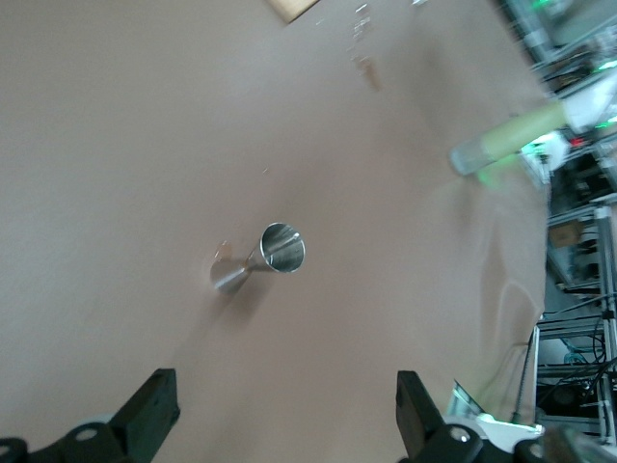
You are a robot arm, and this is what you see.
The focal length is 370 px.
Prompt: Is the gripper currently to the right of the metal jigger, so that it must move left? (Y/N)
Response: Y

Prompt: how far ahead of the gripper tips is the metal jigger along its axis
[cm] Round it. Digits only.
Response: 19

